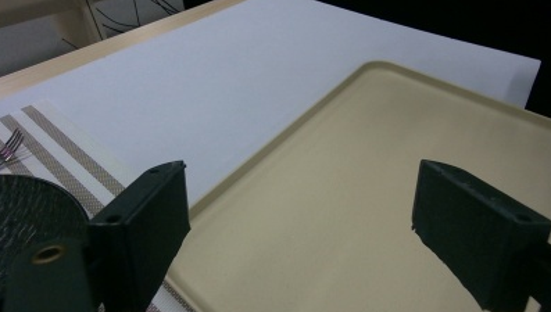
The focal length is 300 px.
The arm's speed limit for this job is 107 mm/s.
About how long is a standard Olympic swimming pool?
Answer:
50 metres
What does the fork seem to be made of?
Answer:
Shiny metal
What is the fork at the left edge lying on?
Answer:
The fork is lying on a striped placemat.
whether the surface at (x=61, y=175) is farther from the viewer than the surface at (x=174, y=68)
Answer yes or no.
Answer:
No
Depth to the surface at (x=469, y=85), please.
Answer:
The scene depth at the surface at (x=469, y=85) is 0.408 metres.
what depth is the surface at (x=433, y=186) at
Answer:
The range from the camera to the surface at (x=433, y=186) is 0.087 metres.
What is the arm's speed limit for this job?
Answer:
107 mm/s
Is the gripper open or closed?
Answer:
The gripper is open.
